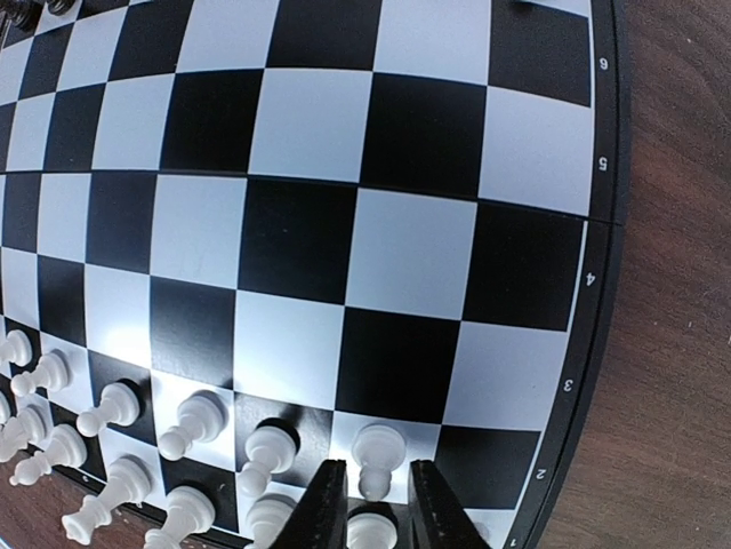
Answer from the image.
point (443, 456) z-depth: 10.6 centimeters
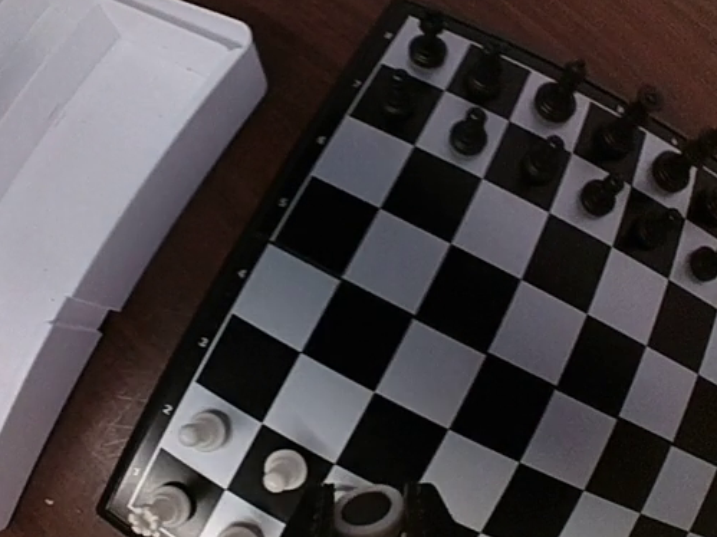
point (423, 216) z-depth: 19.3 centimeters
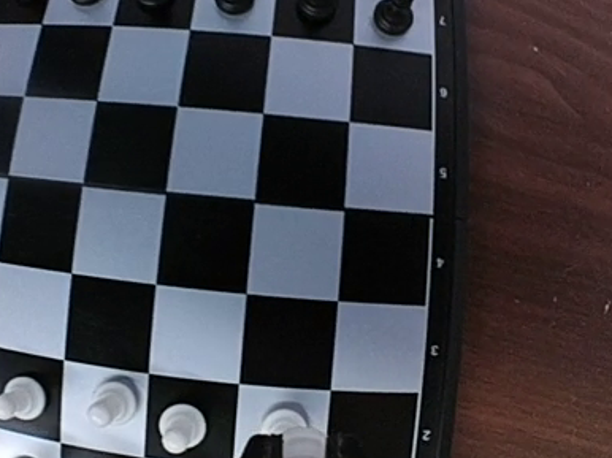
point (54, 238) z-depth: 18.0 centimeters
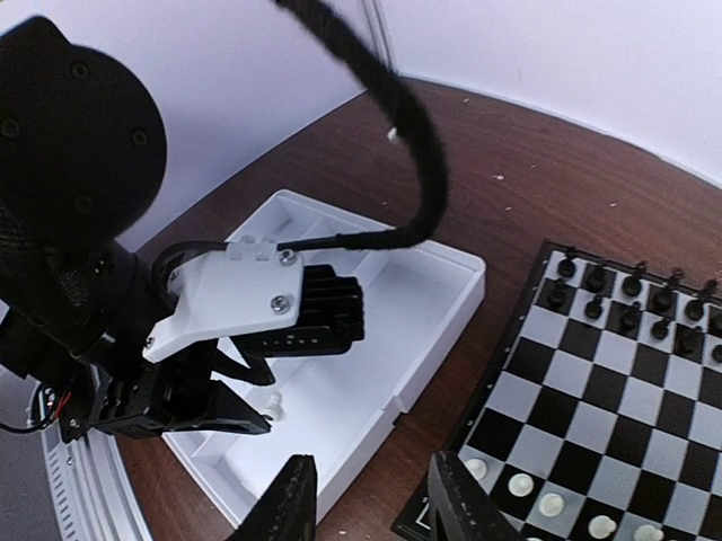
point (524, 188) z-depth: 40.8 centimeters
